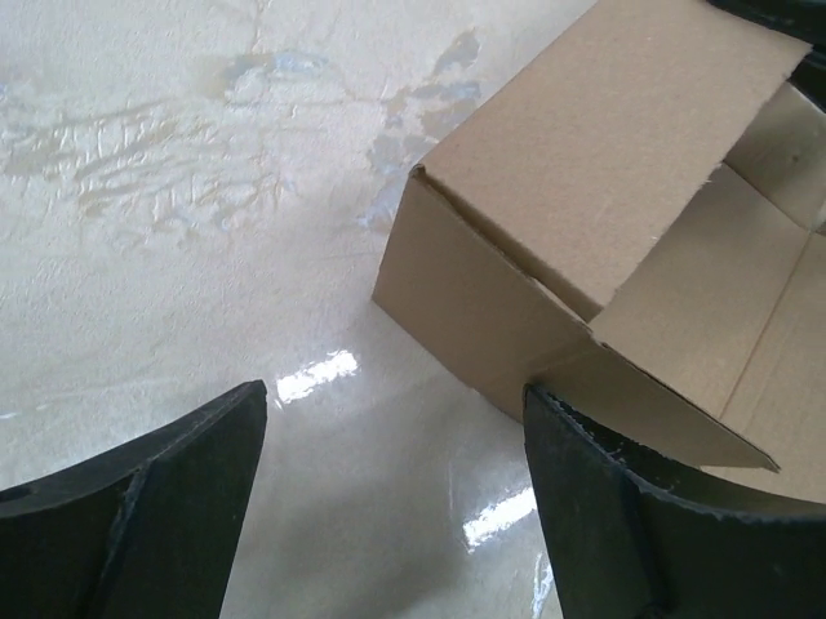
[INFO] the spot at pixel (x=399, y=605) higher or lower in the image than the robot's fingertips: lower
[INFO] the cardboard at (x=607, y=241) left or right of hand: right
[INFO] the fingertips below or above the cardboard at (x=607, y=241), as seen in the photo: below
